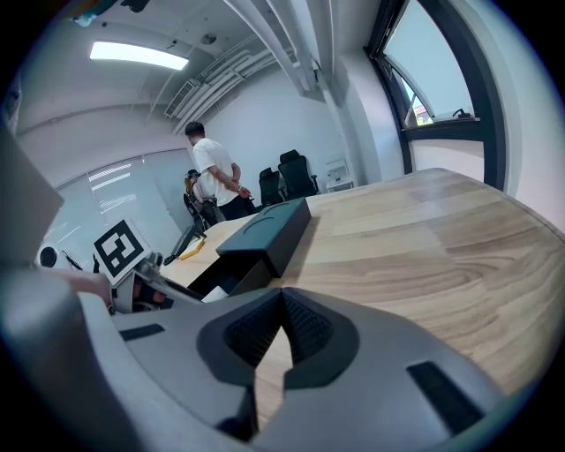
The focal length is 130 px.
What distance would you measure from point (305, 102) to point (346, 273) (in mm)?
2674

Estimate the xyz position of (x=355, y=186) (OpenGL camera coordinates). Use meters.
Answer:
(1.081, 0.549, -1.813)

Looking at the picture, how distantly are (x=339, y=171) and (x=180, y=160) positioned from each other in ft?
10.853

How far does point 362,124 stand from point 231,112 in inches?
97.44

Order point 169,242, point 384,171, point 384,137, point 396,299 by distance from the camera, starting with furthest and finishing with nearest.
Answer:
1. point 169,242
2. point 384,171
3. point 384,137
4. point 396,299

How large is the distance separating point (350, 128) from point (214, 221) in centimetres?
288.7

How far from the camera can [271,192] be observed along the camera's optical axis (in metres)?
2.389

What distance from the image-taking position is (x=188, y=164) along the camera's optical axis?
2.563m

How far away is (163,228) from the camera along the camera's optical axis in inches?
80.74

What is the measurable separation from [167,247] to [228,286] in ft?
9.129

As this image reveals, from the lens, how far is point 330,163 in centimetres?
209.8

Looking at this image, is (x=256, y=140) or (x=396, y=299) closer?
(x=396, y=299)

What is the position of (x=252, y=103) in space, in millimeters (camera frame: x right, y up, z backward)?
(-567, 2268, -1990)

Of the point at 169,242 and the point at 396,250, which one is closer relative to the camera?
the point at 396,250

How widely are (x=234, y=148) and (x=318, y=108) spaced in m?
1.798

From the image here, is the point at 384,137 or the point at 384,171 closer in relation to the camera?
the point at 384,137

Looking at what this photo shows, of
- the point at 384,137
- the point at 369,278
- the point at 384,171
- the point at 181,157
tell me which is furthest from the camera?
the point at 181,157

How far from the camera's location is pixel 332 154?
207.1cm

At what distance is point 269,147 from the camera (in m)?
2.322

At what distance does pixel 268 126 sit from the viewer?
2.137 metres

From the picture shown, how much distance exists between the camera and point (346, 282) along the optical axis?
16.9 cm

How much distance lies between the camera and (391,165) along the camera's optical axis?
1017mm

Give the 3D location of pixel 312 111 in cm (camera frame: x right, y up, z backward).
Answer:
(50.6, 188.4, -183.0)
